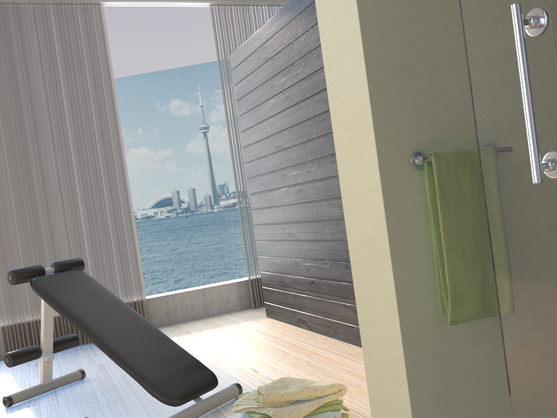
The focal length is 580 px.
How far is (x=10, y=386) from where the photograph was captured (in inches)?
141

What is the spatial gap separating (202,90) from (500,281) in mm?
34425

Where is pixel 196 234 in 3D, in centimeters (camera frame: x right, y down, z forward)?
(-488, 151, 3469)

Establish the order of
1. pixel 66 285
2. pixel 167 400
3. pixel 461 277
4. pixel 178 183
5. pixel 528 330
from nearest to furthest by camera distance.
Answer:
pixel 528 330 < pixel 461 277 < pixel 167 400 < pixel 66 285 < pixel 178 183

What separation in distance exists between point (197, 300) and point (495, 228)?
164 inches

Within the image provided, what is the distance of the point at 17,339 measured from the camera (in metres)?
4.42

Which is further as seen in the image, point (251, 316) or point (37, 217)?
point (251, 316)

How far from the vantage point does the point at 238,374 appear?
3172 millimetres

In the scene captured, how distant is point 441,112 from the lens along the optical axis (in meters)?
1.50

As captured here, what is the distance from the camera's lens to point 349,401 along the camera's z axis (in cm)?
252

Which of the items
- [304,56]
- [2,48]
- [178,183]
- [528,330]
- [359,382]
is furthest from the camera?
[178,183]

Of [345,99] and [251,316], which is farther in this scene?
[251,316]

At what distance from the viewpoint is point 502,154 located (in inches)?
42.8

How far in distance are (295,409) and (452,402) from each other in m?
0.74

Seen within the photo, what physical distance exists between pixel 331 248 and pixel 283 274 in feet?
2.74

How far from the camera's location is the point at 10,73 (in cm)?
451

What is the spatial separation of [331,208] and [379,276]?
202 centimetres

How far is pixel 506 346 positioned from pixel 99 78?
14.1 ft

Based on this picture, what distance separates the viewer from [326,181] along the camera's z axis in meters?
3.51

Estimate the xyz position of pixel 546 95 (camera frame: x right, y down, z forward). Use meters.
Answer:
(0.45, -0.19, 0.99)

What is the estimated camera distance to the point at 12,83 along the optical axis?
449 cm

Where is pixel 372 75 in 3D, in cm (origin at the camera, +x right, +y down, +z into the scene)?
(23, -33, 142)

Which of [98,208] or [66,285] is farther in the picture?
[98,208]
